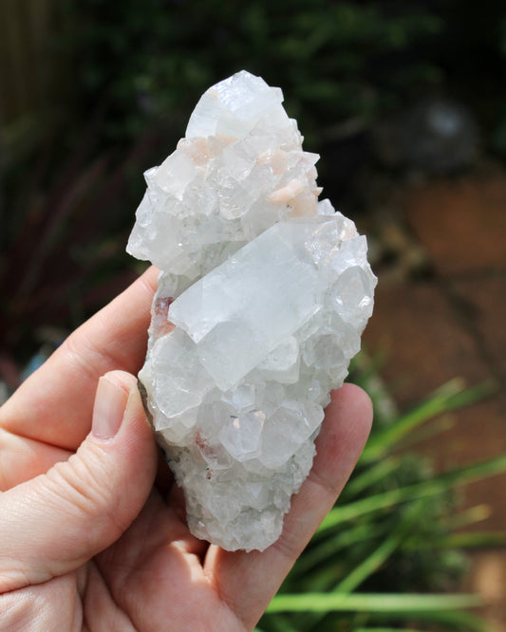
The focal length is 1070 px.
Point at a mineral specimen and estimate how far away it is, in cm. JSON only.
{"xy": [245, 310], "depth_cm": 24.7}
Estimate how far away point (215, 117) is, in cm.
25.7
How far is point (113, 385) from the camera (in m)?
0.267
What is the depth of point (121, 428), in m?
0.263
